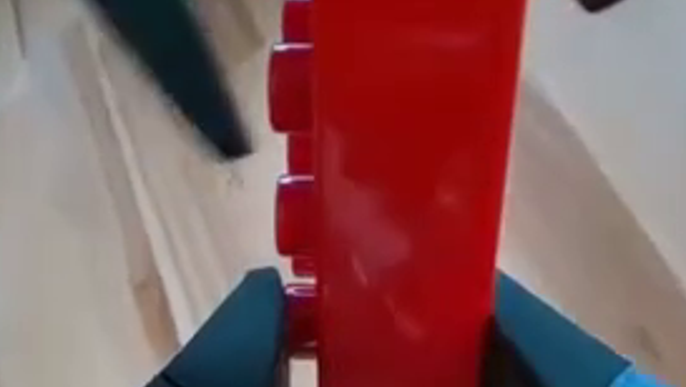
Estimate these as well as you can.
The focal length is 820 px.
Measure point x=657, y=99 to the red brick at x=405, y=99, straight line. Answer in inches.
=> 8.7 in
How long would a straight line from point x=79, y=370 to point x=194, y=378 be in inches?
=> 11.8 in
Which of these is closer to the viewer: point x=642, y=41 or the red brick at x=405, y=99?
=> the red brick at x=405, y=99
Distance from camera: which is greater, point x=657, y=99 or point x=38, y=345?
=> point x=38, y=345
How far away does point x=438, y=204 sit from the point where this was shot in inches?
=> 3.2 in
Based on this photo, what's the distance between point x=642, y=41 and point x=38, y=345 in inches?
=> 11.1 in
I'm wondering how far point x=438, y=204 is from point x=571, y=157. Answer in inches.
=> 8.3 in
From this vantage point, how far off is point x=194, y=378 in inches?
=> 2.9 in
